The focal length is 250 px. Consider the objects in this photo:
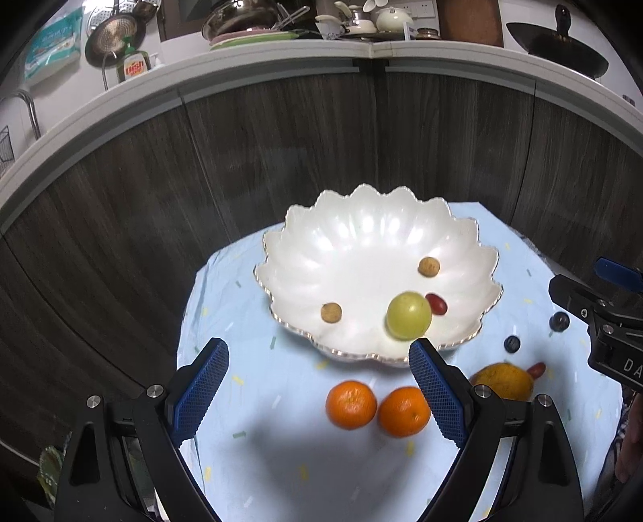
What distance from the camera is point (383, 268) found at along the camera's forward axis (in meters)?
0.329

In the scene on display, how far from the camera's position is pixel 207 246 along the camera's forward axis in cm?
43.9

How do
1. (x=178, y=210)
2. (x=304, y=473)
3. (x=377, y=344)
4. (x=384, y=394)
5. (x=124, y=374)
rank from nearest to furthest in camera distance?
(x=304, y=473) → (x=384, y=394) → (x=377, y=344) → (x=178, y=210) → (x=124, y=374)

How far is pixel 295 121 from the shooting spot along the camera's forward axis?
1.370 ft

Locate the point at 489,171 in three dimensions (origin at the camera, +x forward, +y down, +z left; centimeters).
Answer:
(38.5, -20.8, -34.8)

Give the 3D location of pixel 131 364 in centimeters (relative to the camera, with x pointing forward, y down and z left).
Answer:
(41.9, 21.1, 43.2)

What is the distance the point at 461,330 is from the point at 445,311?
4.7 cm

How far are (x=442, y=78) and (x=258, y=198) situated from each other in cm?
46.0

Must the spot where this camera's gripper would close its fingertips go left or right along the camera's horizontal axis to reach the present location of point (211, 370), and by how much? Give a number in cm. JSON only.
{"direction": "left", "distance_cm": 4.4}

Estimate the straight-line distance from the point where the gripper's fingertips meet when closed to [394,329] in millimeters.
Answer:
131

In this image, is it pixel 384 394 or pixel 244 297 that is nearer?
pixel 384 394

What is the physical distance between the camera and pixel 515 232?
34.1 centimetres

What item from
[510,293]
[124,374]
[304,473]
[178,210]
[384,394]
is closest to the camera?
[304,473]

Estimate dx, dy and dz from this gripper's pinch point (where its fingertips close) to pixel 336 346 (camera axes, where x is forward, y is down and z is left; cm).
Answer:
(10.7, 3.8, -1.8)

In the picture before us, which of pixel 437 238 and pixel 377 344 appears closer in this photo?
pixel 377 344

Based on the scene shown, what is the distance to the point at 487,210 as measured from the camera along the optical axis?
39.4cm

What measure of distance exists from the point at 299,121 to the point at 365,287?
13.83 inches

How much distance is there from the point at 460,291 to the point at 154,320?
0.542m

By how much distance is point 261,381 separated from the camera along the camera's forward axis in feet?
0.776

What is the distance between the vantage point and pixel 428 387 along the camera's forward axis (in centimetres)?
8.6

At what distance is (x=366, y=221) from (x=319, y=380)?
0.793 ft

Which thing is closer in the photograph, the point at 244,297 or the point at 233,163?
the point at 244,297

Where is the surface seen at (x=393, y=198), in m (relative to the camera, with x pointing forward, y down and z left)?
(0.359, -0.115, -0.115)

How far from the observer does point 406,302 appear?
229mm

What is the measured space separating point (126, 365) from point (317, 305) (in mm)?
488

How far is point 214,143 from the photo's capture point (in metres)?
0.348

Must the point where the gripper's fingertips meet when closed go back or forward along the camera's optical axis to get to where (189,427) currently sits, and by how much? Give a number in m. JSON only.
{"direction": "back", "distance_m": 0.065}
